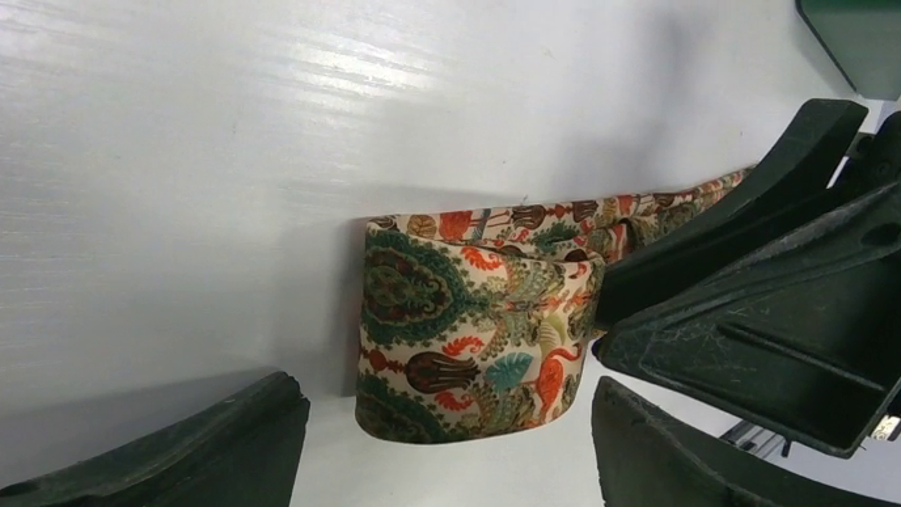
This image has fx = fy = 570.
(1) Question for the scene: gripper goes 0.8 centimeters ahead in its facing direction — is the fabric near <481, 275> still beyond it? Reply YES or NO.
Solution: YES
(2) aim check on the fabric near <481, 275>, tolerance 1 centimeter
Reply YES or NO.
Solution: NO
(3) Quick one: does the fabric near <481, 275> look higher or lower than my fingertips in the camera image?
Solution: higher
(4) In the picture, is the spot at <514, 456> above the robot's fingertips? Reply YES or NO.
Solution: NO
